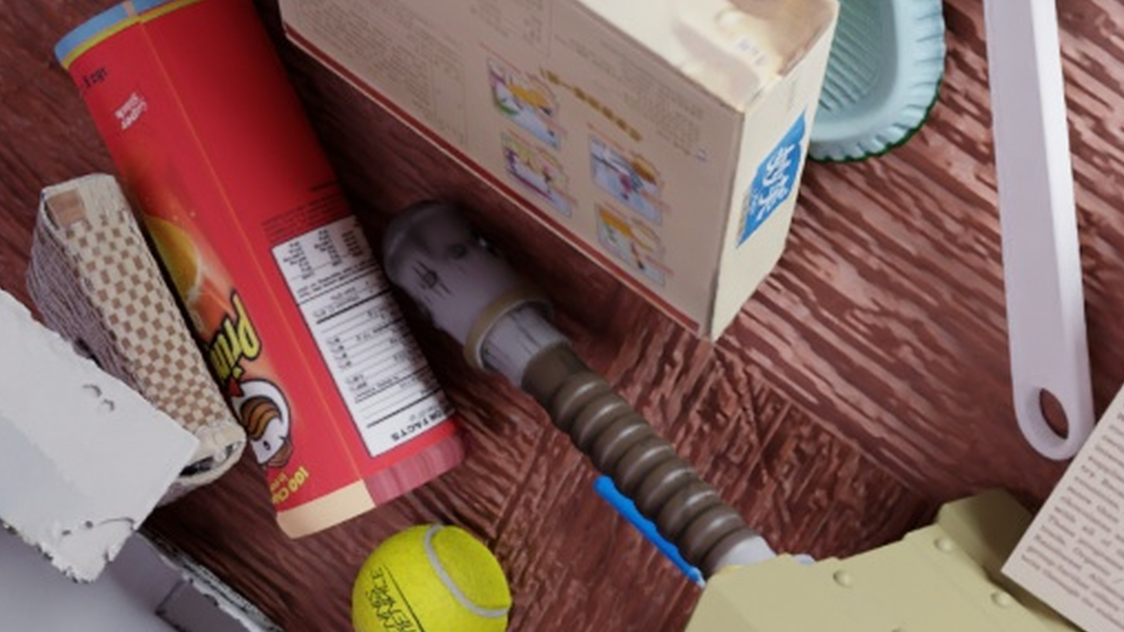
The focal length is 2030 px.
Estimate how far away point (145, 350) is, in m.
0.822
